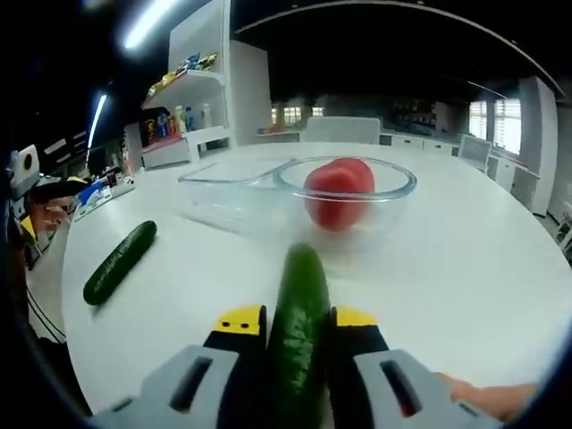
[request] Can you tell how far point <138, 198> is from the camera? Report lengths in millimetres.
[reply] 434 millimetres.
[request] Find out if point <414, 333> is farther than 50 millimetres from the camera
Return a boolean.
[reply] True
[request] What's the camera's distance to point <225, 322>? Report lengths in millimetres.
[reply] 77 millimetres.
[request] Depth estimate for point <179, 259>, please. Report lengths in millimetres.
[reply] 185 millimetres.
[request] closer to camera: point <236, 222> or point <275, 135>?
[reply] Point <236, 222>.
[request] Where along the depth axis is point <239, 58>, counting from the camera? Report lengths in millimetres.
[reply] 2249 millimetres.
